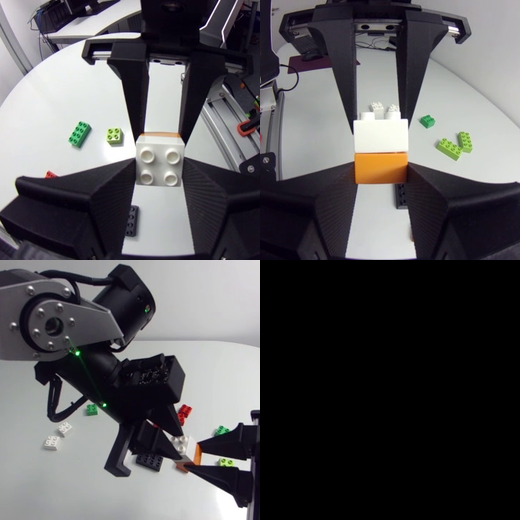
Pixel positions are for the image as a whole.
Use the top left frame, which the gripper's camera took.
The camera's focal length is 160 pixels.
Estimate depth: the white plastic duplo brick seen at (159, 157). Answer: Roughly 10.3cm
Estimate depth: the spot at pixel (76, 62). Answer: Roughly 62.8cm
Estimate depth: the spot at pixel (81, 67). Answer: Roughly 59.4cm
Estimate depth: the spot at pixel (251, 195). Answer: Roughly 3.3cm
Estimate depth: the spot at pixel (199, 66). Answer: Roughly 10.8cm
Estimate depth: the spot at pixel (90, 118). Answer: Roughly 44.1cm
